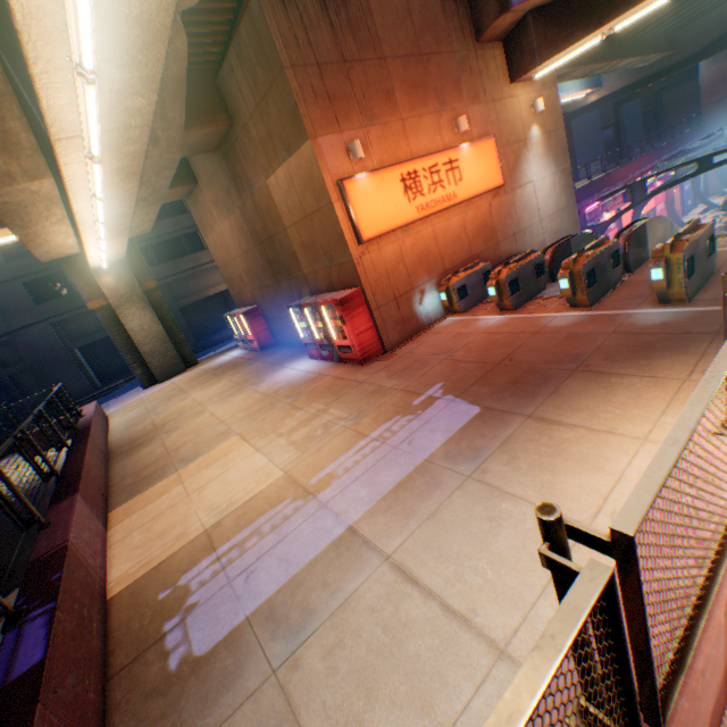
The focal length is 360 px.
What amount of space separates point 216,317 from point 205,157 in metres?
22.2

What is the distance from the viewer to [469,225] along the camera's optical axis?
12.3 meters

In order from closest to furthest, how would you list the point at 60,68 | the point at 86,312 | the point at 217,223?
the point at 60,68
the point at 217,223
the point at 86,312

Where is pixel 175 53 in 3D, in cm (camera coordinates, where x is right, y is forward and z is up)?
(-356, 688, 586)

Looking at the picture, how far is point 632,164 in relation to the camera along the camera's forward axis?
2877cm

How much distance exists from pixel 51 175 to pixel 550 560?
11193mm

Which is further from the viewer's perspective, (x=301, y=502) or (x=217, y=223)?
(x=217, y=223)

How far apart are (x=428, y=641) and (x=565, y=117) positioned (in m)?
50.2

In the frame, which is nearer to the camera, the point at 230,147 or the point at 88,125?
the point at 88,125

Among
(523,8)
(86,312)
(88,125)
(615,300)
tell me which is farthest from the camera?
(86,312)

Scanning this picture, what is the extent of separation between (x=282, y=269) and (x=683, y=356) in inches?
457

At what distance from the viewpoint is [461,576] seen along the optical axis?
3.62 m

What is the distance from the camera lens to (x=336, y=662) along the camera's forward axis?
10.8 feet

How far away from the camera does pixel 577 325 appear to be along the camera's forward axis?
7.84m

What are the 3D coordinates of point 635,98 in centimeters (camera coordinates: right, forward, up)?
(3300, 4409, 3217)

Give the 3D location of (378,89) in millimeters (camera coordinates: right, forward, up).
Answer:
(416, 9859, 7441)

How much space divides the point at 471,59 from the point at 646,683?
15.4 meters

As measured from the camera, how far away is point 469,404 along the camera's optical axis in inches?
255

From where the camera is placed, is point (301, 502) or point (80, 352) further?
point (80, 352)

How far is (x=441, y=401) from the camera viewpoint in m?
6.94

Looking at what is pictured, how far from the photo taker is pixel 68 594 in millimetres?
4285

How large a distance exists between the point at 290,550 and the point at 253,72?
1098cm

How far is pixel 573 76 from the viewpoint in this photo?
24016 mm
